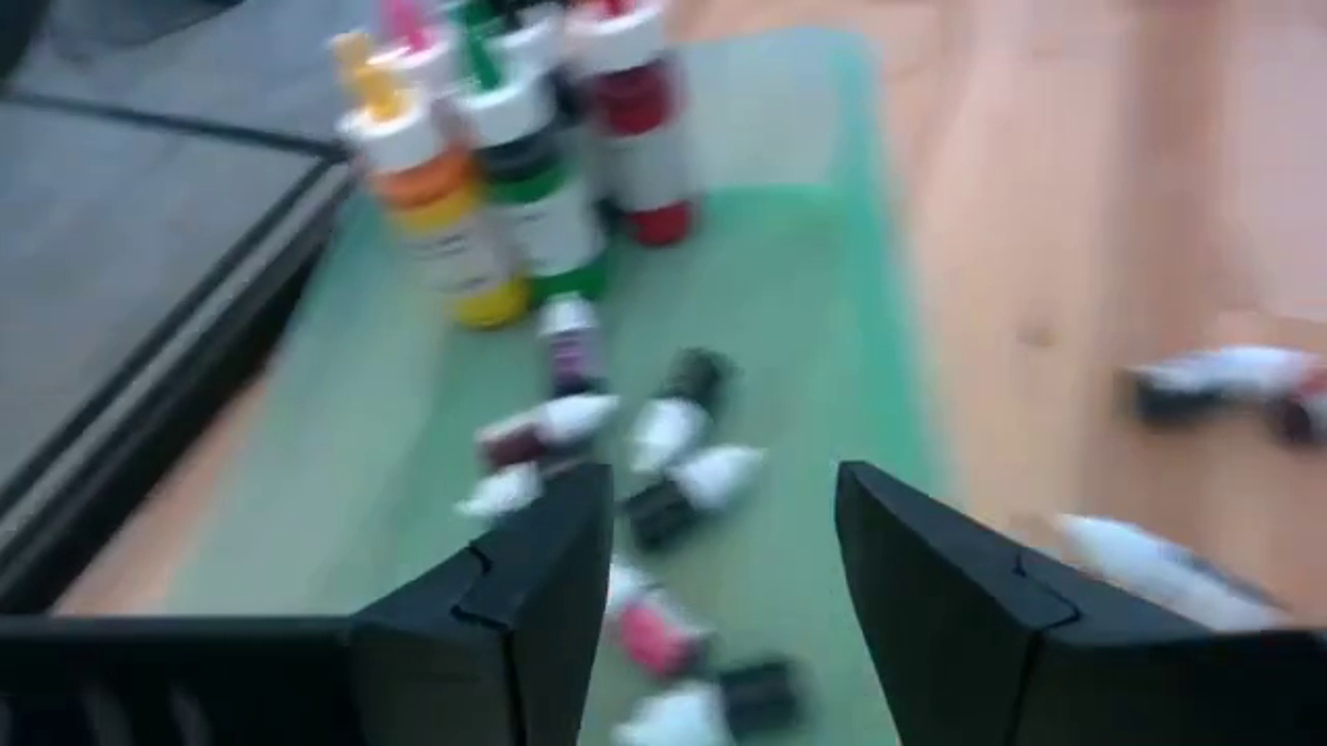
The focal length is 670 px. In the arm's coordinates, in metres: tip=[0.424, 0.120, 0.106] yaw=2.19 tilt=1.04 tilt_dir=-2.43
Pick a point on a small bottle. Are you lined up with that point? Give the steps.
Small bottle: at (421, 173)
Spot straight below the gripper: (759, 665)
Error right in the image ≈ -0.096 m
Error up in the image ≈ 0.138 m
Image right, in the arm's axes = (cos(yaw), sin(yaw)) = (cos(2.19), sin(2.19)) = (-0.580, 0.814)
Image up, in the arm's axes = (-sin(yaw), cos(yaw)) = (-0.814, -0.580)
Move = error right * image right + error up * image up = -0.096 * (-0.580, 0.814) + 0.138 * (-0.814, -0.580) = (-0.057, -0.158) m
Goal = tip + move = (0.424, 0.120) + (-0.057, -0.158) = (0.367, -0.038) m
Distance to move = sqrt((-0.057)^2 + (-0.158)^2) = 0.168 m
Lined up (within 0.02 m)? 0.168 >= 0.02, so no
